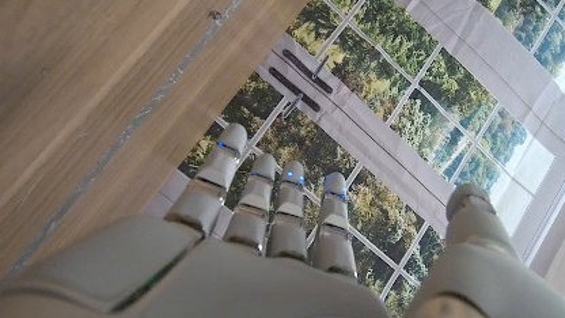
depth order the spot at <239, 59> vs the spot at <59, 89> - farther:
The spot at <239, 59>.
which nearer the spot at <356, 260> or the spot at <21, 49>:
The spot at <21, 49>.
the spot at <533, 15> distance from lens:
71.2 centimeters.
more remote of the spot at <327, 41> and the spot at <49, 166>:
The spot at <327, 41>.
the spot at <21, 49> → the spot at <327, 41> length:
56.0 centimeters.
